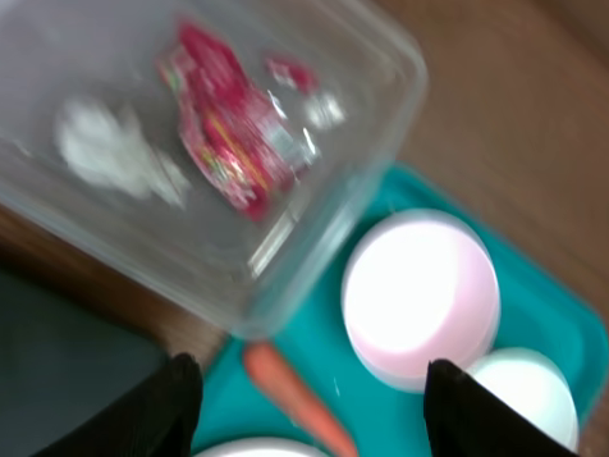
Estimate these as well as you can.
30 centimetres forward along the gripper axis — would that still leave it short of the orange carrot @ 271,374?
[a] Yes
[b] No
[b] No
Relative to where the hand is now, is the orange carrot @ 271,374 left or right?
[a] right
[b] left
[b] left
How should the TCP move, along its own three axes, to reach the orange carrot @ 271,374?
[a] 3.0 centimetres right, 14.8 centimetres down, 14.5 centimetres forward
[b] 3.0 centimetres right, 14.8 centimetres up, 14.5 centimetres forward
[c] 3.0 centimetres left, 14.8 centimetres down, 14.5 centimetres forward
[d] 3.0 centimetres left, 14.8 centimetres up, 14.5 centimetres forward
[c] 3.0 centimetres left, 14.8 centimetres down, 14.5 centimetres forward
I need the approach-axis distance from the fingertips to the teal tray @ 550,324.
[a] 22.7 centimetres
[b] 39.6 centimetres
[a] 22.7 centimetres
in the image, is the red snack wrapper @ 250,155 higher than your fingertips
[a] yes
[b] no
[a] yes
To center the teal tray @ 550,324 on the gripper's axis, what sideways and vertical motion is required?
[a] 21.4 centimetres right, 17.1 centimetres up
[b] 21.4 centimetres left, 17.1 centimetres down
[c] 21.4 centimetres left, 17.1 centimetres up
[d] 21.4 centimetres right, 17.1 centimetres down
[d] 21.4 centimetres right, 17.1 centimetres down
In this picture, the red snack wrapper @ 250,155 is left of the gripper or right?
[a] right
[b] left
[b] left
